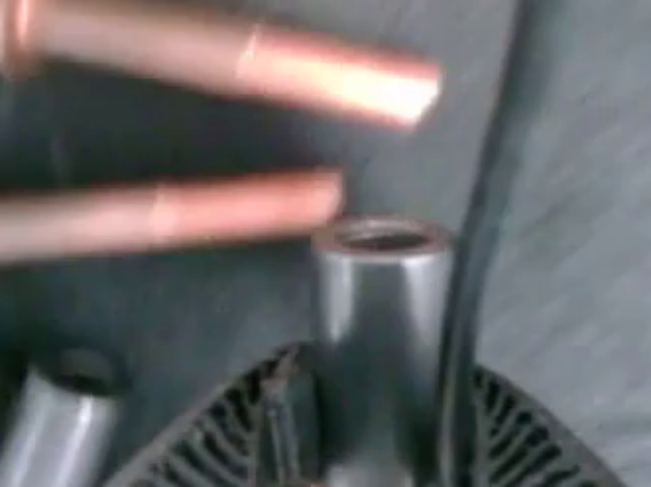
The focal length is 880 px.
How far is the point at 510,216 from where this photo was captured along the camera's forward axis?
0.14 m

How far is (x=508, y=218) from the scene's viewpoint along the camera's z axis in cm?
14.5

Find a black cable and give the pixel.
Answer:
(514, 134)

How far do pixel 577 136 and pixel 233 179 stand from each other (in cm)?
5.7

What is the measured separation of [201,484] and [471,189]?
0.07 m

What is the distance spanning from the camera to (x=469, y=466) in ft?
0.38

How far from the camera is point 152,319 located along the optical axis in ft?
0.54

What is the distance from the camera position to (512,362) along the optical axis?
0.15m

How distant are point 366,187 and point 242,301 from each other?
0.103ft

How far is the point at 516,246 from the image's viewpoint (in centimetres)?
14.6

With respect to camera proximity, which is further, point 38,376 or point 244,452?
point 38,376

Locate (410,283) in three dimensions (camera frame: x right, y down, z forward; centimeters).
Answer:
(1.1, 0.5, 11.2)

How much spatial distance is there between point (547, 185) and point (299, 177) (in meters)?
0.04

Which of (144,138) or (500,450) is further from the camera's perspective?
(144,138)

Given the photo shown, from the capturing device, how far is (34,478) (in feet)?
0.53

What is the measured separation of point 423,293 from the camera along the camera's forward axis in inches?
4.46

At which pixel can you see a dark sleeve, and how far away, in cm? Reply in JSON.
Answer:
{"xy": [376, 299], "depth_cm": 11.3}

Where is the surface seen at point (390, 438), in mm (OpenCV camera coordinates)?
(9, 26, 118)

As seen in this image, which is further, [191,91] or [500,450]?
[191,91]
